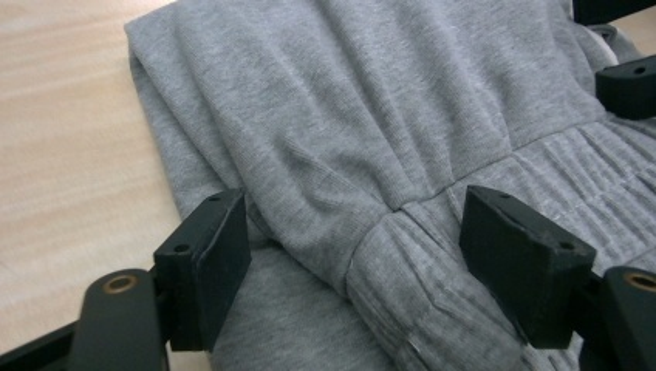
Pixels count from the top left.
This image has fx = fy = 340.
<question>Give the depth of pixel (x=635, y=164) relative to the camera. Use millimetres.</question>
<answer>107 mm</answer>
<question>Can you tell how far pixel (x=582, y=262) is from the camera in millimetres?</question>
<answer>63 mm</answer>
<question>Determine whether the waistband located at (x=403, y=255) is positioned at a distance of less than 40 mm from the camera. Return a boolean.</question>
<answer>false</answer>
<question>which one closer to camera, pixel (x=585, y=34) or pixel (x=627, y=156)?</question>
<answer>pixel (x=627, y=156)</answer>
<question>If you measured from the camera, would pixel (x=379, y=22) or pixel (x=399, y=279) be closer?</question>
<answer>pixel (x=399, y=279)</answer>
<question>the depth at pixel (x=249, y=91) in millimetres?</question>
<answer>112 mm</answer>
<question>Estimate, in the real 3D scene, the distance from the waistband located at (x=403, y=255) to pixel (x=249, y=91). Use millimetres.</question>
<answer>72 mm</answer>
